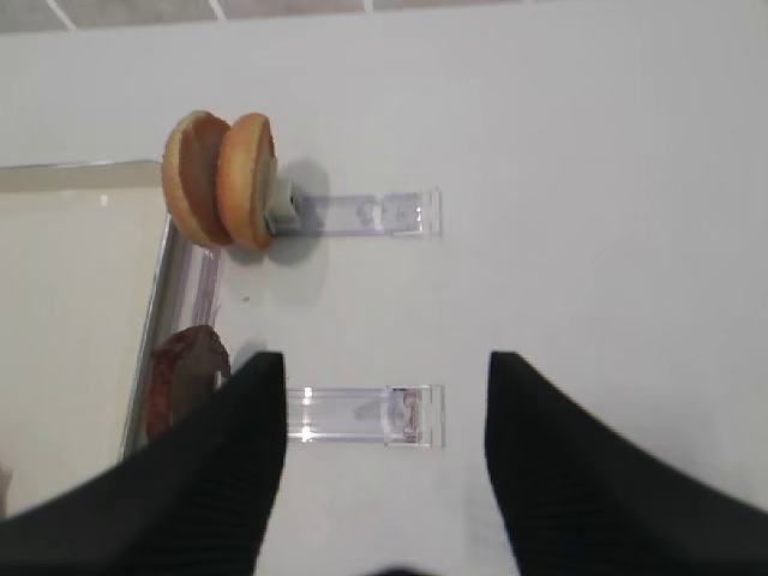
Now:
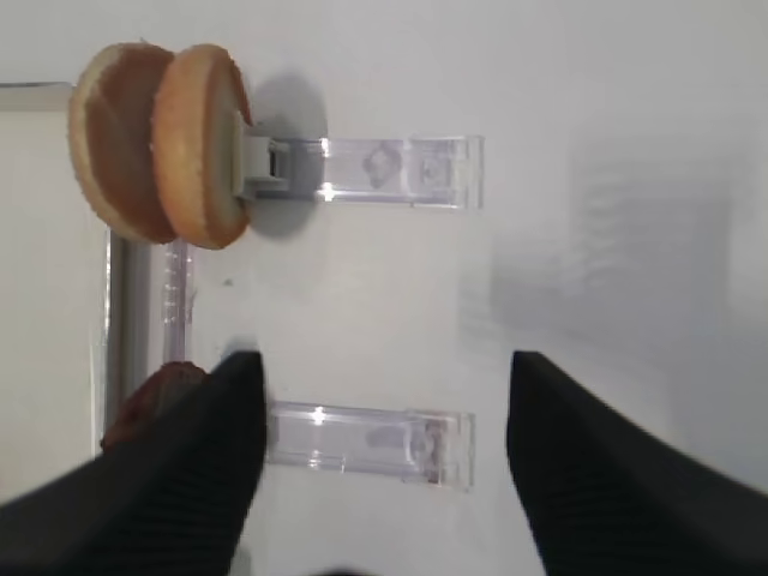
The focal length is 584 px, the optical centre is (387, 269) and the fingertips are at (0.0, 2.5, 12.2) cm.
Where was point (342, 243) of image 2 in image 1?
[338, 264]
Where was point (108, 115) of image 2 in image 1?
[193, 144]
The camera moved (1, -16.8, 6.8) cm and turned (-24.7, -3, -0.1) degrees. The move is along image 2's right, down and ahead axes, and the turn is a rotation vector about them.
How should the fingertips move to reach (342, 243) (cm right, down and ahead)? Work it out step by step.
Match in image 1: (338, 264)
Lens distortion: small
Without the rotation = (338, 264) rotated by (24.7, 3, 0.1) degrees = (366, -5)
Parallax in y = -5 - 243 = -248 px
Pixels from centre = -5 - 269 = -274 px
Depth = (focal length * move down - pixels from centre * move ahead) / parallax = (584 * (-16.8) - (-274) * 6.8) / (-248) = (-9811.2 - (-1863.2)) / (-248) = -7948 / (-248) = 32.0 cm
Right of the camera = (x - centre x) * depth / focal length = (342 - 387) * 32.0 / 584 = -2.5 cm
Down from the camera = (y - centre y) * depth / focal length = (243 - 269) * 32.0 / 584 = -1.4 cm
From the fingertips = (right, down, depth) - fingertips = (-2.5, -1.4, 32.0) - (0.0, 2.5, 12.2) = (-2.5, -3.9, 19.8) cm
Between the fingers? no
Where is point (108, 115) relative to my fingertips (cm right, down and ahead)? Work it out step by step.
Match in image 1: (193, 144)
Lens distortion: small
Without the rotation = (193, 144) rotated by (24.7, 3, 0.1) degrees = (189, -162)
Parallax in y = -162 - 115 = -277 px
Pixels from centre = -162 - 269 = -431 px
Depth = (focal length * move down - pixels from centre * move ahead) / parallax = (584 * (-16.8) - (-431) * 6.8) / (-277) = (-9811.2 - (-2930.8)) / (-277) = -6880.4 / (-277) = 24.8 cm
Right of the camera: about -11.7 cm
Down from the camera: about -6.5 cm
From the fingertips = (right, down, depth) - fingertips = (-11.7, -6.5, 24.8) - (0.0, 2.5, 12.2) = (-11.7, -9.0, 12.6) cm
Between the fingers? no
